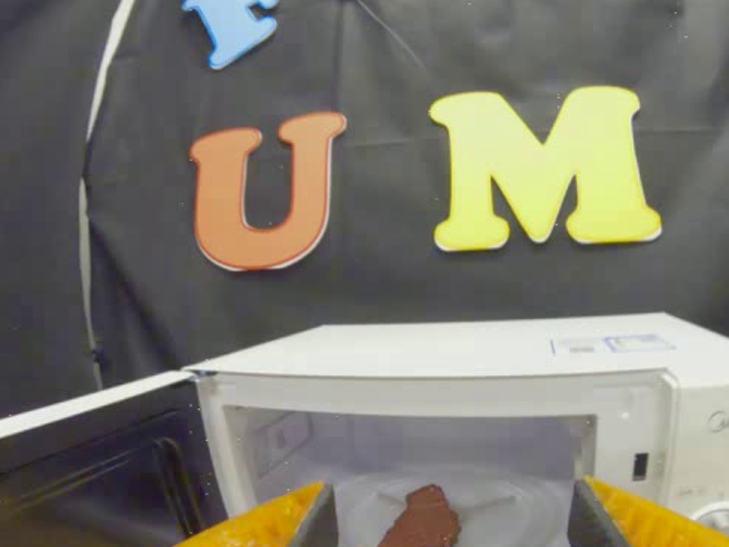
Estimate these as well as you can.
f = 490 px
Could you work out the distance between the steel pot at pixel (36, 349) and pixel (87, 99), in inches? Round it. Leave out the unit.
Can't see any steel pot.

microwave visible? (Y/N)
Y.

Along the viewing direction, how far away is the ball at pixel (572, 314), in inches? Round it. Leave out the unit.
Not found.

